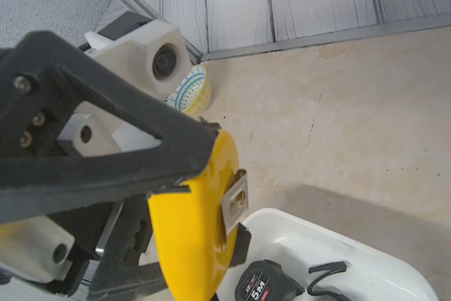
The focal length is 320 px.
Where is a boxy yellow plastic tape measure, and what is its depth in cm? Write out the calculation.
Pixel: (194, 241)
Opposite edges: (150, 216), (223, 218)
Apparent span = √((223 - 150)² + (218 - 216)²) = 73 px
True span ≈ 2.3 cm
Depth = focal length × true span / apparent span = 320 × 2.3 / 73 = 10.1 cm
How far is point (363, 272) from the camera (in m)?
0.36
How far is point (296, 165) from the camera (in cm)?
48.6
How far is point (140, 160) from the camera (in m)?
0.09
